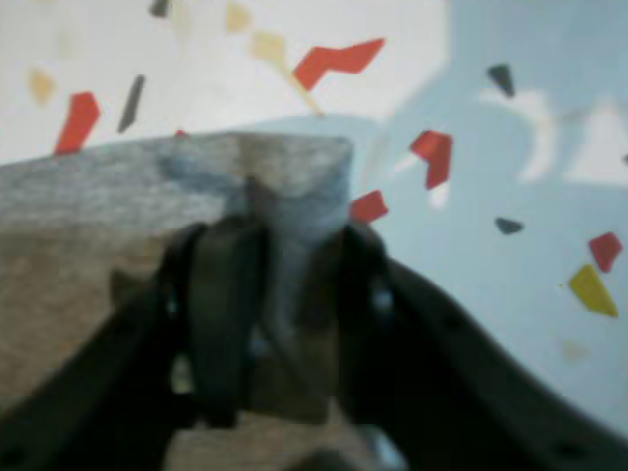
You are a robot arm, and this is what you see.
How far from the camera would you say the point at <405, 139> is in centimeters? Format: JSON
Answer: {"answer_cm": 11.5}
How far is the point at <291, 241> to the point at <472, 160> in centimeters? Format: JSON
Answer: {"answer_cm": 4.7}
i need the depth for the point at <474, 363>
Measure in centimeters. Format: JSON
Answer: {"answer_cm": 6.9}
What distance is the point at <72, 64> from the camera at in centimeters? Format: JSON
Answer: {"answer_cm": 12.5}
